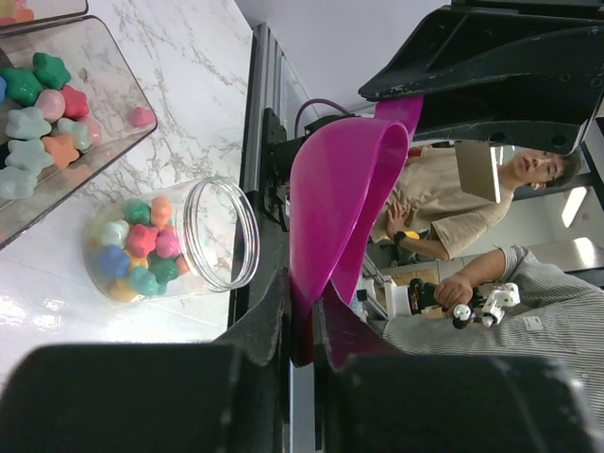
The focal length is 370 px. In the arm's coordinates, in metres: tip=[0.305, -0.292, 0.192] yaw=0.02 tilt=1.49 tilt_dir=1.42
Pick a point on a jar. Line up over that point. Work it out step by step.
Jar: at (160, 244)
Where the gripper would land: (25, 325)
Offset right in the image ~ 0.040 m
Offset up in the image ~ 0.060 m
Image right, in the arm's axes = (cos(yaw), sin(yaw)) = (cos(0.02), sin(0.02)) = (1.000, 0.020)
Image up, in the arm's axes = (-sin(yaw), cos(yaw)) = (-0.020, 1.000)
Move = offset right * image right + offset up * image up = 0.040 * (1.000, 0.020) + 0.060 * (-0.020, 1.000) = (0.039, 0.061) m
Target = tip + move = (0.305, -0.292) + (0.039, 0.061) = (0.344, -0.231) m
Length of the move = sqrt(0.039**2 + 0.061**2) = 0.072 m
Already lined up (within 0.02 m)? 0.072 >= 0.02, so no
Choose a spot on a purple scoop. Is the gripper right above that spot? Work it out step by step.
Purple scoop: at (349, 164)
Where the gripper would land: (25, 325)
Offset right in the image ~ -0.022 m, after correcting for the viewing angle (in raw pixels, the point is right of the landing spot)
Offset up in the image ~ 0.028 m
Image right, in the arm's axes = (cos(yaw), sin(yaw)) = (cos(0.02), sin(0.02)) = (1.000, 0.020)
Image up, in the arm's axes = (-sin(yaw), cos(yaw)) = (-0.020, 1.000)
Move = offset right * image right + offset up * image up = -0.022 * (1.000, 0.020) + 0.028 * (-0.020, 1.000) = (-0.023, 0.028) m
Target = tip + move = (0.305, -0.292) + (-0.023, 0.028) = (0.282, -0.264) m
Length of the move = sqrt((-0.023)**2 + 0.028**2) = 0.036 m
Lined up (within 0.02 m)? 0.036 >= 0.02, so no
